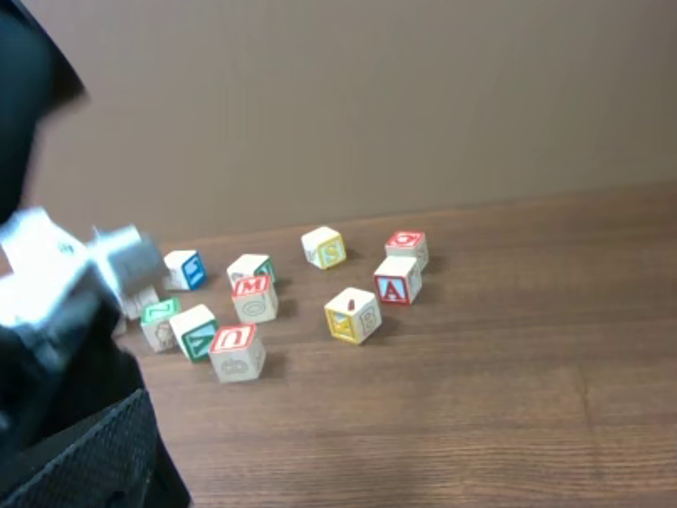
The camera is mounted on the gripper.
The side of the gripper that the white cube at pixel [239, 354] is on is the left.
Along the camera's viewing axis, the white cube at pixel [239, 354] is 39.5 centimetres out.
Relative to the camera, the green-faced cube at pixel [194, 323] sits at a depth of 43.2 centimetres.
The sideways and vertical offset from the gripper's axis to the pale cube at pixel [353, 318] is 5.1 centimetres left and 16.4 centimetres down.
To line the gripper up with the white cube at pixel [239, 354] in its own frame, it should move 13.2 centimetres left and 17.7 centimetres down.
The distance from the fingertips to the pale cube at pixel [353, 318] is 32.5 centimetres.
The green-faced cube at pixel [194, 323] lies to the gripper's left.
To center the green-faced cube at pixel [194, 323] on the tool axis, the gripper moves 18.0 centimetres left and 17.8 centimetres down.
